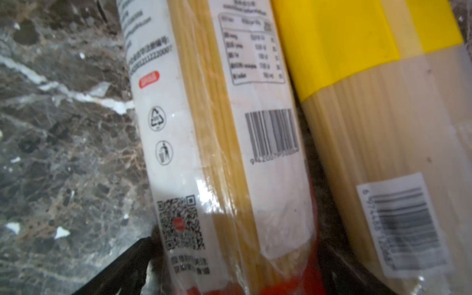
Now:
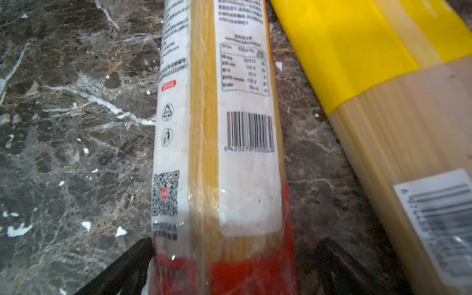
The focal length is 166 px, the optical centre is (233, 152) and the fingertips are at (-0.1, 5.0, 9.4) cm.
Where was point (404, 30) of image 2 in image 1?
[391, 5]
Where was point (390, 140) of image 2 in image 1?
[360, 138]
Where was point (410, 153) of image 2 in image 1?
[376, 153]
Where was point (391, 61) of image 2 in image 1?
[373, 46]
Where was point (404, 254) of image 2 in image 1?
[356, 246]
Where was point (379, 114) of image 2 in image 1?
[352, 108]
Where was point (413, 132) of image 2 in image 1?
[382, 131]
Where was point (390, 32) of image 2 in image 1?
[378, 7]
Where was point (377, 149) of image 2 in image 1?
[346, 147]
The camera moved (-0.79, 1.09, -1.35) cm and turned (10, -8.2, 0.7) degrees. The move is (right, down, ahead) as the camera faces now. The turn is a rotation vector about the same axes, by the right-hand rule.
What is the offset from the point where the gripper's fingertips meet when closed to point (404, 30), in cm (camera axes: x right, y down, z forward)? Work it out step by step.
Match in image 1: (391, 5)
Lens distortion: small, but non-square pixels can throw off triangulation
Depth by eye ~ 8.8 cm
Right of the camera ~ 9.0 cm
Down from the camera ~ -6.1 cm
From the fingertips = (right, down, depth) - fingertips = (9.0, -6.1, 8.8) - (-0.1, 5.0, 9.4) = (9.1, -11.1, -0.6) cm
Is that point where the fingertips would close? no
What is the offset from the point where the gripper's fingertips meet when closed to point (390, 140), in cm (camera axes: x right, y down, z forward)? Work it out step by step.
Match in image 1: (360, 138)
Lens distortion: small
Corrected for the turn = (360, 138) rotated by (-10, 8.2, -0.7) degrees = (403, 165)
Disparity in y = 165 - 140 = 25 px
Pixels from centre = 165 - 152 = 13 px
Depth = (focal length * move down - pixels from centre * move ahead) / disparity = (166 * 1.09 - 13 * (-1.35)) / 25 = (180.94 - (-17.55)) / 25 = 198.49 / 25 = 7.9 cm
Right of the camera = (x - centre x) * depth / focal length = (390 - 233) * 7.9 / 166 = 7.5 cm
Down from the camera = (y - centre y) * depth / focal length = (140 - 152) * 7.9 / 166 = -0.6 cm
From the fingertips = (right, down, depth) - fingertips = (7.5, -0.6, 7.9) - (-0.1, 5.0, 9.4) = (7.6, -5.6, -1.5) cm
Is that point where the fingertips would close? no
